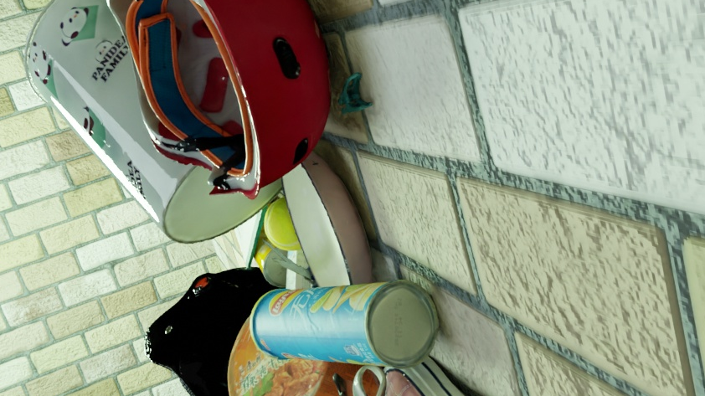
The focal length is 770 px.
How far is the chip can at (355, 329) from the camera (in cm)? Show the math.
Opposite edges: (249, 324), (438, 323)
True size parallel to the image plane ~ 16.8 cm
Size in the image = sqrt((438 - 249)**2 + (324 - 323)**2) = 189 px
Depth = focal length * true size / size in the image = 770 * 16.8 / 189 = 68.4 cm
